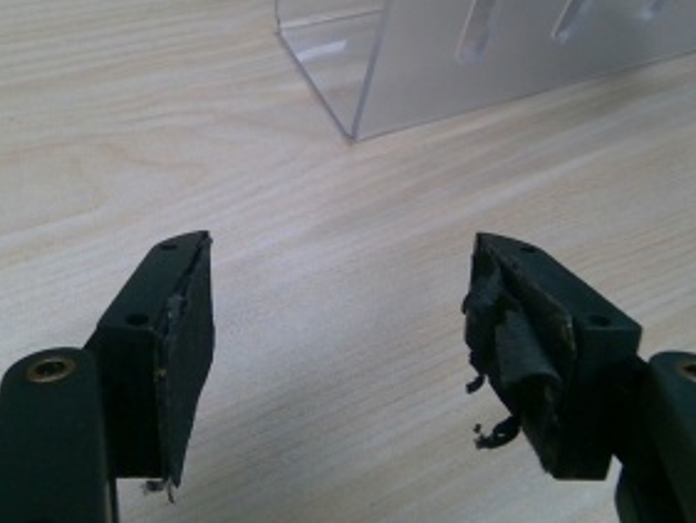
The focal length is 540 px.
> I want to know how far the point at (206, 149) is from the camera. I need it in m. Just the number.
0.169
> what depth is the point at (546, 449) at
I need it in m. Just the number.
0.082
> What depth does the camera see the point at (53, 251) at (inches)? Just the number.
5.5
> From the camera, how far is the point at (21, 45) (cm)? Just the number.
17.9
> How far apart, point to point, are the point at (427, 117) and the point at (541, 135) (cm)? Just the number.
4.4
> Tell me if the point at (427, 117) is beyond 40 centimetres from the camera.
no
